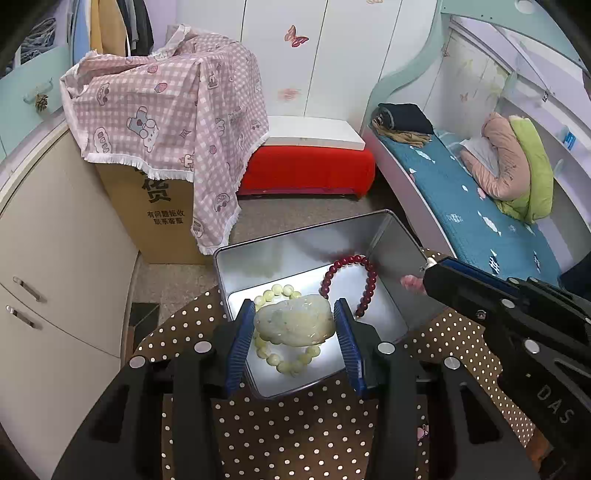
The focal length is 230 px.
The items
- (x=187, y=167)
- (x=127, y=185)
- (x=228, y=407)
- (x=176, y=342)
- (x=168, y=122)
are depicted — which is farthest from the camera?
(x=127, y=185)

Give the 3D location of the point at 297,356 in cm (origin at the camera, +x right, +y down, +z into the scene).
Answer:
(0.1, 8.3, 16.2)

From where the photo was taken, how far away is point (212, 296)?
0.616ft

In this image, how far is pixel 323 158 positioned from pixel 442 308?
1.06 meters

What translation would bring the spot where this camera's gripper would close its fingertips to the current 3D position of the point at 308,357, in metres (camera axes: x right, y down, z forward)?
(0.009, 0.050, 0.030)

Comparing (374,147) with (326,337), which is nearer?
(326,337)

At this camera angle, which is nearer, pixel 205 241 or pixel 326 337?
pixel 326 337

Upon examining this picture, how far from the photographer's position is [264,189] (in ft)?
3.88

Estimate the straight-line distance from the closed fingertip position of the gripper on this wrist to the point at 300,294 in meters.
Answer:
0.07

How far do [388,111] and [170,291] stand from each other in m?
1.42

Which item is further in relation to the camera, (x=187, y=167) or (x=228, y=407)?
(x=187, y=167)

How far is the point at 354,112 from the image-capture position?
121.5cm

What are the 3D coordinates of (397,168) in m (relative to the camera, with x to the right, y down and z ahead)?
(0.494, -0.389, 0.999)

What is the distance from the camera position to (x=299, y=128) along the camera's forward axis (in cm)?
108.6

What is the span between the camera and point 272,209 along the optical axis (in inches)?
48.52

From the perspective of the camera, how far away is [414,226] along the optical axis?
2.987 ft

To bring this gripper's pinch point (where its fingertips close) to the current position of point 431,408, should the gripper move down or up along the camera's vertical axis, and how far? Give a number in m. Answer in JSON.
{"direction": "down", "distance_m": 0.022}

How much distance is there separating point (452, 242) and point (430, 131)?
771 mm

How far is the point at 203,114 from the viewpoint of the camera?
428 millimetres

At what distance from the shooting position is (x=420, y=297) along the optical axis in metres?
0.16

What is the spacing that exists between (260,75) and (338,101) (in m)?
0.48

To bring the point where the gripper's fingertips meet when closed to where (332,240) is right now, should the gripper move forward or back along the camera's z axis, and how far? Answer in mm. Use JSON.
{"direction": "forward", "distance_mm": 50}

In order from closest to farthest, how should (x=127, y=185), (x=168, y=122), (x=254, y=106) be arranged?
(x=168, y=122)
(x=127, y=185)
(x=254, y=106)

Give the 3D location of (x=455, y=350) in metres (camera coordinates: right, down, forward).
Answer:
(0.163, 0.106, 0.175)

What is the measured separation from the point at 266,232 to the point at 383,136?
2.751ft

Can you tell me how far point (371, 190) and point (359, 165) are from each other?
36.5 cm

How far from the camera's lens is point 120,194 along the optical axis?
2.013ft
